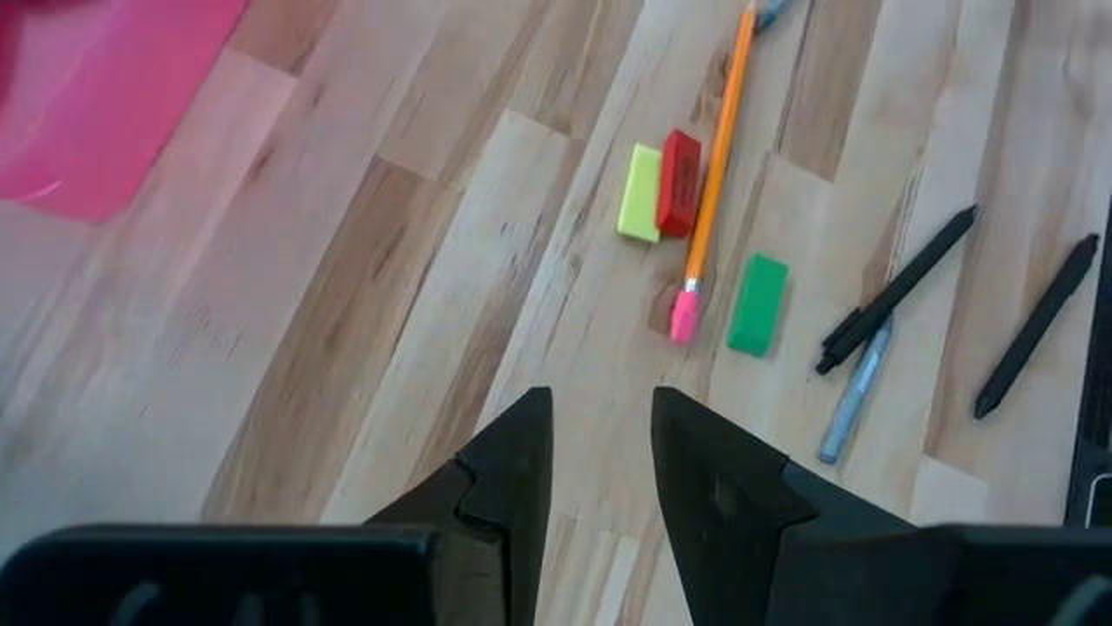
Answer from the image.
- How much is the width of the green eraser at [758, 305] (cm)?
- About 2.3 centimetres across.
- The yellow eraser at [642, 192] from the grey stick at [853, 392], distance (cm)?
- 14.8 centimetres or so.
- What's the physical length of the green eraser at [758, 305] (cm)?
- Probably 5.2 centimetres.
